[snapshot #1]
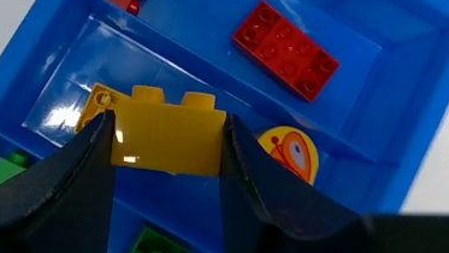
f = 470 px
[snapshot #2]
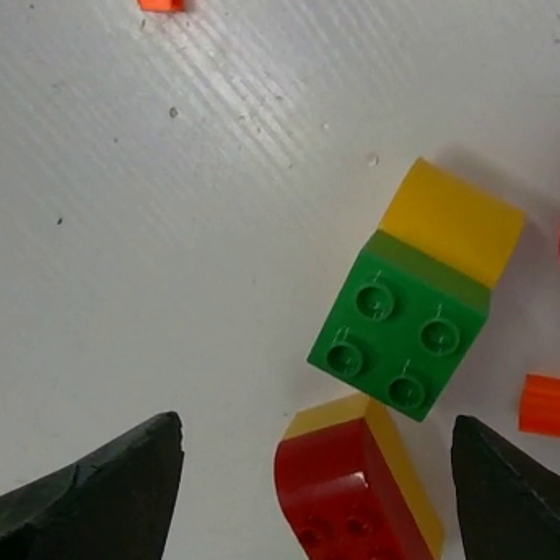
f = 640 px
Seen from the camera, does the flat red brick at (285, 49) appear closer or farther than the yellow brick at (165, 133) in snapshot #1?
farther

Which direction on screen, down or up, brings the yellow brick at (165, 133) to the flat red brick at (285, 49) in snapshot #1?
up

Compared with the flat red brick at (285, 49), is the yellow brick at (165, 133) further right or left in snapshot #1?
left

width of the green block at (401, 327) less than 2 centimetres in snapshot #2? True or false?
false

